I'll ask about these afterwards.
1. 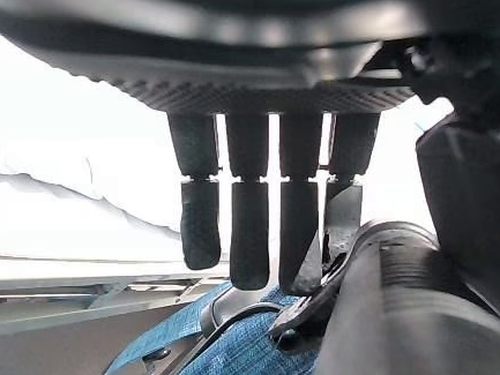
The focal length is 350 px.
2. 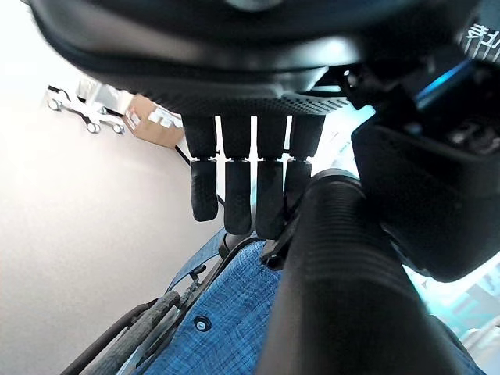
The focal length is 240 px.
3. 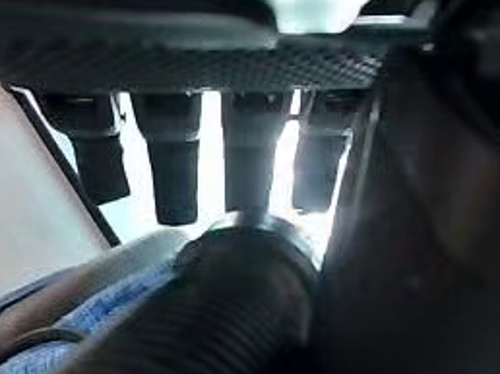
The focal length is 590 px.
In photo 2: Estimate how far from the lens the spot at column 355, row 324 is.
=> about 0.040 meters
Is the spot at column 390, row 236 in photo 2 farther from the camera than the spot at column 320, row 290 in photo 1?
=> no
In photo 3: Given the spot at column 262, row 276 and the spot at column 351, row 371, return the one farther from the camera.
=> the spot at column 262, row 276
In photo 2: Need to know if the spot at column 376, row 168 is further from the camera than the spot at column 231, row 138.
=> no
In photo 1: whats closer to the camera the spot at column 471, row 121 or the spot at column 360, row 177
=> the spot at column 471, row 121
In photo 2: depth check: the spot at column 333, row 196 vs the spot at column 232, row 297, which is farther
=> the spot at column 232, row 297
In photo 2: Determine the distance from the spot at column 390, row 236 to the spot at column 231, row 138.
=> about 0.080 meters
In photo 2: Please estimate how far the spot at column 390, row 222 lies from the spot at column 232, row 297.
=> about 0.111 meters
